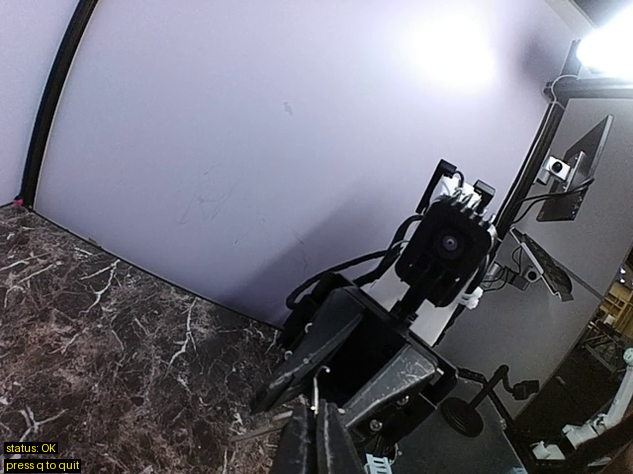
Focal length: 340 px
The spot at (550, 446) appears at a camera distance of 23.4 inches.
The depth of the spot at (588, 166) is 19.2 inches.
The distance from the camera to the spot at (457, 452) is 19.6 inches.
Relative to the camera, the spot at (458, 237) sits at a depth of 5.8 inches.
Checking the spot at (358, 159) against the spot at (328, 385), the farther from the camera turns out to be the spot at (358, 159).
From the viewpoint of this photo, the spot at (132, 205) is 25.4 inches away.
